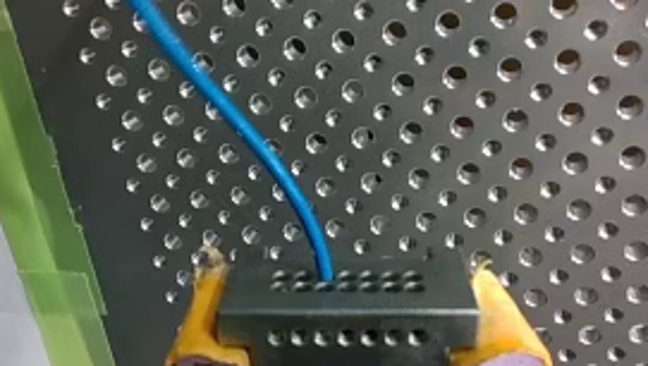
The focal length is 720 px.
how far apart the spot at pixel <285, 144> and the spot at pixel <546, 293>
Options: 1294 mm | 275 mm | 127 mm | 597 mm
127 mm
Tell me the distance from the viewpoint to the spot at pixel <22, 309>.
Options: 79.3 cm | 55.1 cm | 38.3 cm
38.3 cm
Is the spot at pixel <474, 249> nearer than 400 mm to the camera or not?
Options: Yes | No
Yes
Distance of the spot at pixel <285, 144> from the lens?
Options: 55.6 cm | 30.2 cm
30.2 cm
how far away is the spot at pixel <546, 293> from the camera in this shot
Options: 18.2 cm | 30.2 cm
30.2 cm
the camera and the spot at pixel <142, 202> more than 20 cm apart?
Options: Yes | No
Yes
